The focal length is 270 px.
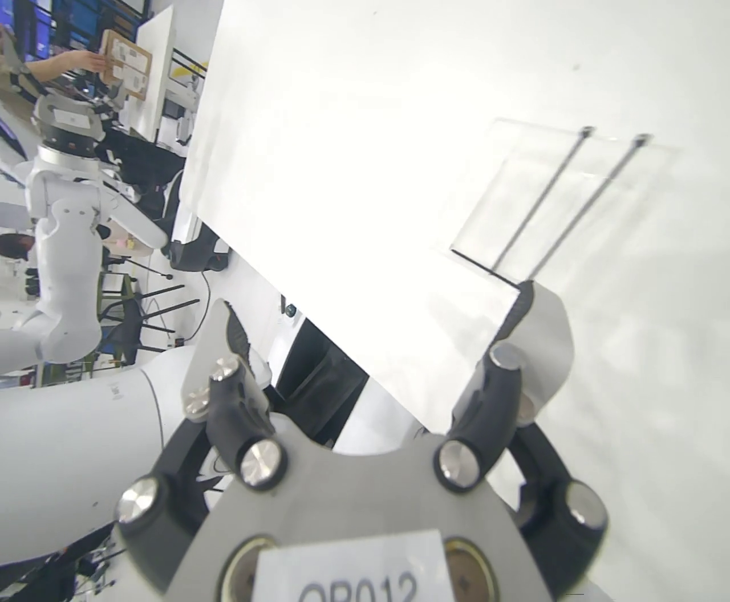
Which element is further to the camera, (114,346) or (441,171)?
(114,346)

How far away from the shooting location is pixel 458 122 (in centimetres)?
22.5

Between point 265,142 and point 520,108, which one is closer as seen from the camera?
point 520,108

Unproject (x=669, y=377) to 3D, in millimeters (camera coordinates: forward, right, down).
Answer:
(141, 165, 49)

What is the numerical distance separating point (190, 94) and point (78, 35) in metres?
2.653

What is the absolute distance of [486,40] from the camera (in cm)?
21.4

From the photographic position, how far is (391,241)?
259 millimetres

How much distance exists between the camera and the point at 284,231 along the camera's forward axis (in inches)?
14.72

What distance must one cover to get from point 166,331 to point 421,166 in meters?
3.381

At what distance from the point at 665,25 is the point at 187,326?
316.1cm

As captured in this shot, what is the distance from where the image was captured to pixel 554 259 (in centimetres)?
17.7

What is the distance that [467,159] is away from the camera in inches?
8.58

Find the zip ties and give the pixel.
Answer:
(582, 214)

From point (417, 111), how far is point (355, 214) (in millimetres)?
116

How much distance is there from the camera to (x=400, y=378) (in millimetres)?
242

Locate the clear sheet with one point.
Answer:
[513,171]

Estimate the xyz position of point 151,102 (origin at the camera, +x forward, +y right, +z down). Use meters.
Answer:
(1.231, -1.061, -0.908)

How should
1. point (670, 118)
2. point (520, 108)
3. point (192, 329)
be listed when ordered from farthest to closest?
point (192, 329) → point (520, 108) → point (670, 118)

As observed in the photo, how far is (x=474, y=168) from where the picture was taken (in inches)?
8.41
